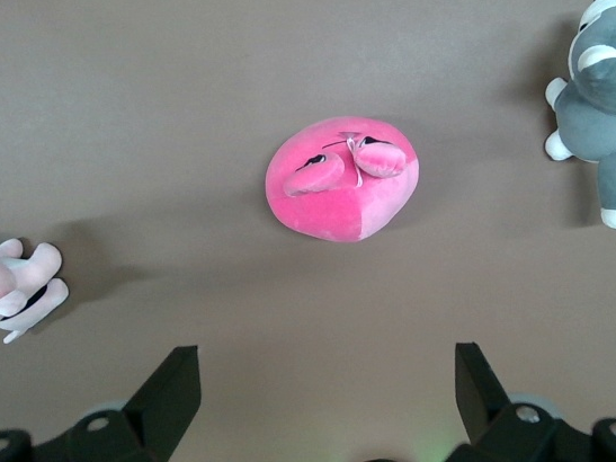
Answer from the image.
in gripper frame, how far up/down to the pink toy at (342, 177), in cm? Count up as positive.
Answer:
4.2
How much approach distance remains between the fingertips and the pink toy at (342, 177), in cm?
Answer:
29.3
